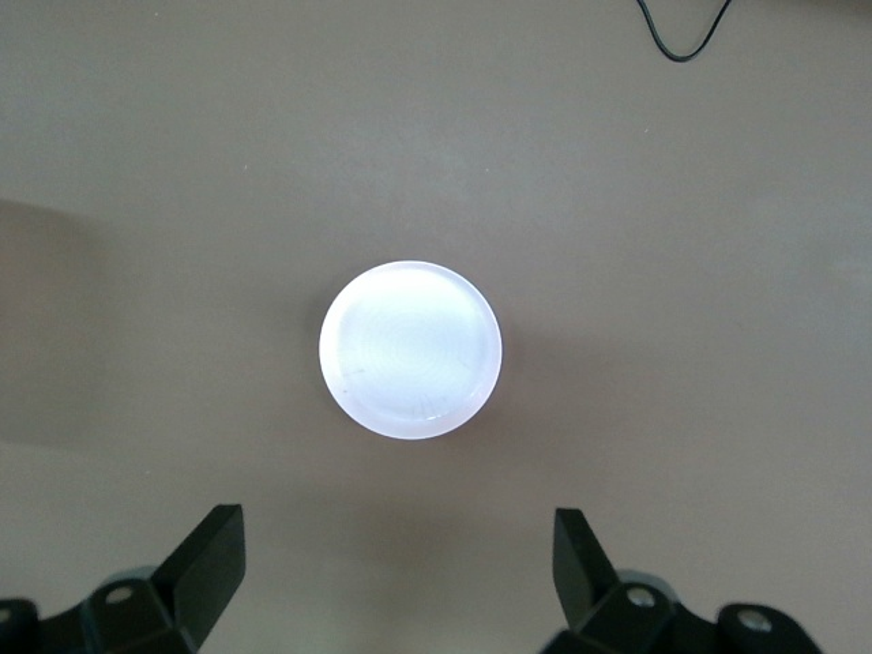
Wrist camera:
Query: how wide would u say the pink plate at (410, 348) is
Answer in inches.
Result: Approx. 7.3 inches.
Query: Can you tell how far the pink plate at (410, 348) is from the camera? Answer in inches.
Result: Approx. 21.5 inches.
